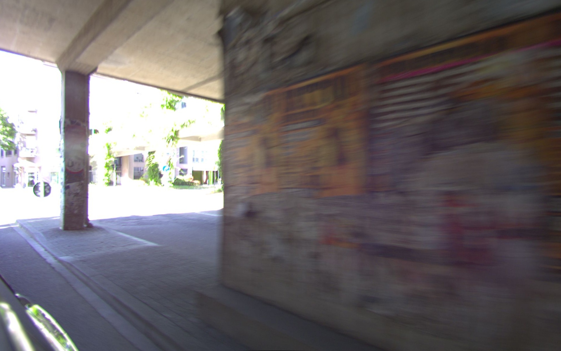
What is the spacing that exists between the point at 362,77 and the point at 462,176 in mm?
848

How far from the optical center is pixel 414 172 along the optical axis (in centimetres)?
173

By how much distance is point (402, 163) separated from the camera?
1.78 meters

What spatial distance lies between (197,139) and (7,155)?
30.4 m

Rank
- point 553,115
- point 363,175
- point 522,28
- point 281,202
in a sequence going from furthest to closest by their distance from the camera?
1. point 281,202
2. point 363,175
3. point 522,28
4. point 553,115

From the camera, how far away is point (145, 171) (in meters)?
43.8

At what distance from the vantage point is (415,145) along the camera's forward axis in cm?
173

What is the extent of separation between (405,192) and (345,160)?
0.45 meters

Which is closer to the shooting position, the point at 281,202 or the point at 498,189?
the point at 498,189

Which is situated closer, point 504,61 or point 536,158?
point 536,158

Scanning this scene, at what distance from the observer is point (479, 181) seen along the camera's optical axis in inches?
59.6

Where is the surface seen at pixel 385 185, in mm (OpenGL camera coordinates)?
(702, -71, -1870)

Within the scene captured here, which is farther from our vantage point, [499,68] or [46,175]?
[46,175]

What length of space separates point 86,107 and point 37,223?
398cm

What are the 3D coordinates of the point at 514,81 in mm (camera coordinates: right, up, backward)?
(1168, 441, -1426)

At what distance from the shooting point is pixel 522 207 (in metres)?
1.40

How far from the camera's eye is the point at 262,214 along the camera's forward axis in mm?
12886

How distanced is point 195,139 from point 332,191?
86.0ft

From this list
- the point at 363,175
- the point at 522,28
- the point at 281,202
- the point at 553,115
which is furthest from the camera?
the point at 281,202

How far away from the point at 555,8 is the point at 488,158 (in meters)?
0.69

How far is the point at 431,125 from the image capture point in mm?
1672

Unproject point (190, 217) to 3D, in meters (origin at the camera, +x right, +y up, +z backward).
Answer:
(-3.40, -1.68, -11.65)

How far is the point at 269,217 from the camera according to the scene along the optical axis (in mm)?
12413
